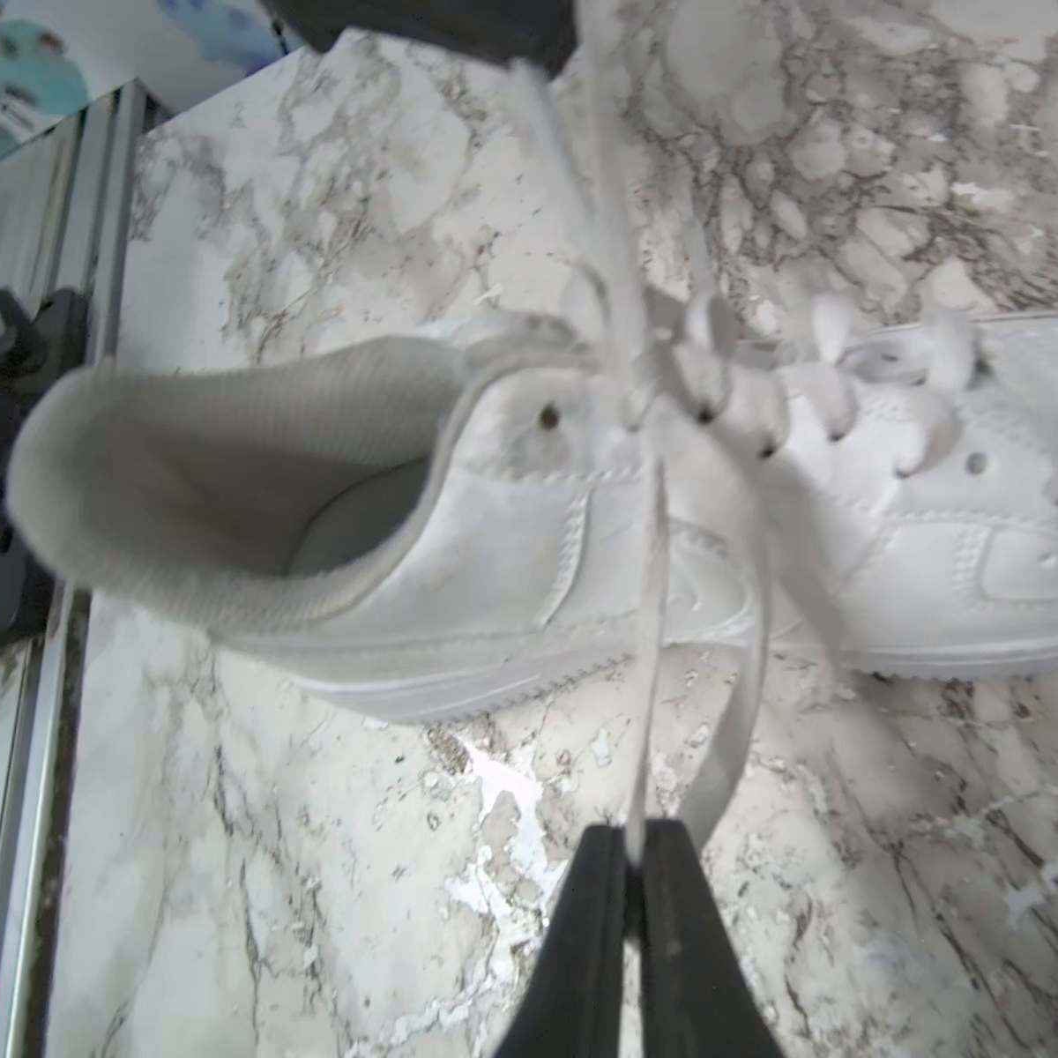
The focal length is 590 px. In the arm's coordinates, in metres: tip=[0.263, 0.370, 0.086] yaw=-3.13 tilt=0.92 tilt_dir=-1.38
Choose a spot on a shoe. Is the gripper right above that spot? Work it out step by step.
Shoe: at (958, 512)
Where the gripper would land: (621, 863)
Offset right in the image ≈ 0.064 m
Offset up in the image ≈ 0.056 m
Image right, in the arm's axes = (cos(yaw), sin(yaw)) = (cos(-3.13), sin(-3.13)) = (-1.000, -0.012)
Image up, in the arm's axes = (-sin(yaw), cos(yaw)) = (0.012, -1.000)
Move = offset right × image right + offset up × image up = 0.064 × (-1.000, -0.012) + 0.056 × (0.012, -1.000) = (-0.063, -0.057) m
Target = tip + move = (0.263, 0.370) + (-0.063, -0.057) = (0.200, 0.313) m
Length of the move = √((-0.063)² + (-0.057)²) = 0.085 m
Lined up (within 0.02 m)? 0.085 ≥ 0.02, so no
